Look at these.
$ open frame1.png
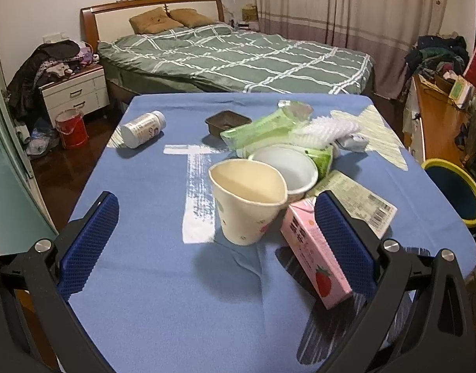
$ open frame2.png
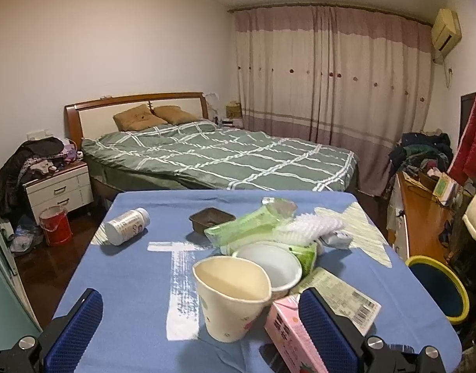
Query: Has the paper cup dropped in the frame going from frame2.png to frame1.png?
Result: no
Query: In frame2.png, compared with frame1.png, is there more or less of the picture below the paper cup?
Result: less
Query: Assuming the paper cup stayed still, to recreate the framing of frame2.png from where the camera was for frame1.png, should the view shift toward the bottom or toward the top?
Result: toward the top
